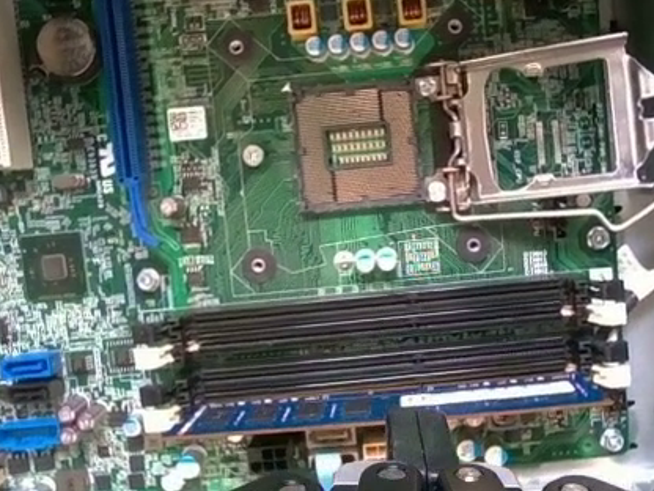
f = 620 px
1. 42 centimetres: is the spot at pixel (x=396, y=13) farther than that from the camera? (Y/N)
N
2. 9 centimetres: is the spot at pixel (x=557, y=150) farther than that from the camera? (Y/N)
Y
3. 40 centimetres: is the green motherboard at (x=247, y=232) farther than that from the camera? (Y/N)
N
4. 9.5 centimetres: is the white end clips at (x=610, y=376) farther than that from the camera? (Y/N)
Y
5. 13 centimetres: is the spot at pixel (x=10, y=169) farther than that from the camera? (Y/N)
Y
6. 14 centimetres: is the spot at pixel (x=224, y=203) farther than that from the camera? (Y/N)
Y
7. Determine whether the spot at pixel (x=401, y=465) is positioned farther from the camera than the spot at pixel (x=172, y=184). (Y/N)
N
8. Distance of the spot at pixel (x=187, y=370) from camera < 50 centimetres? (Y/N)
Y
